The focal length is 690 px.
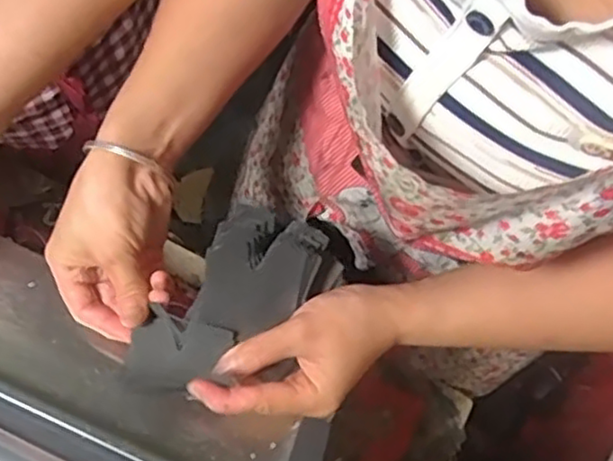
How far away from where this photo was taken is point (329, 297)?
0.417 meters

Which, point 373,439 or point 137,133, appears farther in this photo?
point 373,439

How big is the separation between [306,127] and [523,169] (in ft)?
0.878

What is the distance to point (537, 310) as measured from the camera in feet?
1.402

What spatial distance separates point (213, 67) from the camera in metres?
0.441

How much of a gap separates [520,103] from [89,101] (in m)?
0.439

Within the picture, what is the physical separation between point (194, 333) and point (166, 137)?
0.125 m

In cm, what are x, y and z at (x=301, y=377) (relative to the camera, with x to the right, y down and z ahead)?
(-0.3, 8.7, 40.2)

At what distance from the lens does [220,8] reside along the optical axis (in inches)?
17.19

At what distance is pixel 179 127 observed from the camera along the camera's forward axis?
438mm

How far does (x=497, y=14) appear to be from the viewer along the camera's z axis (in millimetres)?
292

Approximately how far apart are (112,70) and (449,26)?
404 millimetres

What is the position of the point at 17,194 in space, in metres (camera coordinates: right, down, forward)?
(-0.298, -0.038, 0.690)

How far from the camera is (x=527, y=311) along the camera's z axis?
428mm

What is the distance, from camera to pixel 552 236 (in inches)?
13.39

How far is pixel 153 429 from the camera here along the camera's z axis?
45.4 cm

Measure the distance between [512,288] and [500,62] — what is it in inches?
6.15

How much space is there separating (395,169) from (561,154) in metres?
0.074

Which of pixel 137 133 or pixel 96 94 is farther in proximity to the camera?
pixel 96 94

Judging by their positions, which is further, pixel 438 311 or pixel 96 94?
pixel 96 94

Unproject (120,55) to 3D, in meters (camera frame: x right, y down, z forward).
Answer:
(-0.171, -0.159, 0.635)
